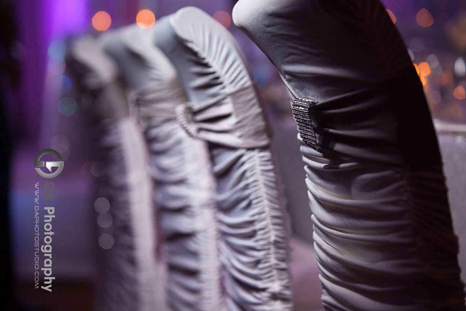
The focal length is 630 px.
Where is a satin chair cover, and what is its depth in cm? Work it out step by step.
Pixel: (119, 185)
Opposite edges: (95, 39), (138, 308)
Size in pixels = sqrt((138 - 95)**2 + (308 - 39)**2) = 272 px
True size ~ 56.0 cm
Distance = focal length * true size / size in pixels = 630 * 56.0 / 272 = 129.7 cm
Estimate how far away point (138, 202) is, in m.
1.276
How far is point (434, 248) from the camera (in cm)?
71.3
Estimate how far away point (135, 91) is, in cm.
113.6
